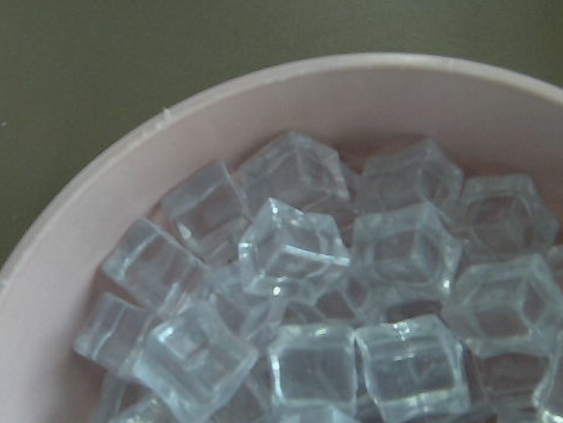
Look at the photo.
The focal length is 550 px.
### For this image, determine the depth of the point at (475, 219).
17 cm.

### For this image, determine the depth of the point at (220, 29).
24 cm.

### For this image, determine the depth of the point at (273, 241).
15 cm.

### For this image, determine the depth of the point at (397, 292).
16 cm.

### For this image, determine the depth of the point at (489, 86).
14 cm.

